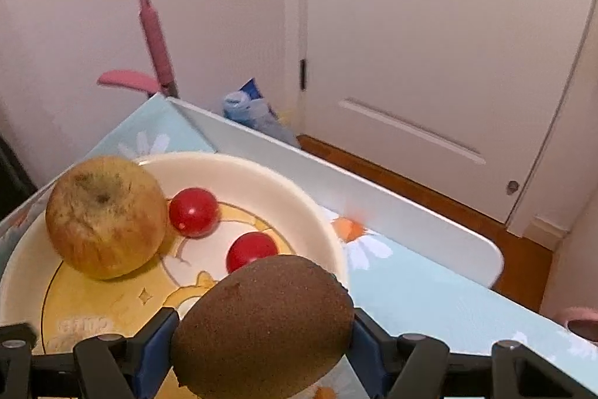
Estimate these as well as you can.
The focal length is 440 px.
[request] distance from the shallow cream plate at (68, 308) to the kiwi at (273, 327)? (Unit: centimetres) Leave out the unit.
[reply] 18.2
[request] Camera-to-kiwi at (273, 327) range? (Unit: centimetres) Leave out the unit.
[reply] 11.7
[request] Not the length, the width: how wide is the kiwi at (273, 327)? (Unit: centimetres) Leave out the unit.
[reply] 5.4
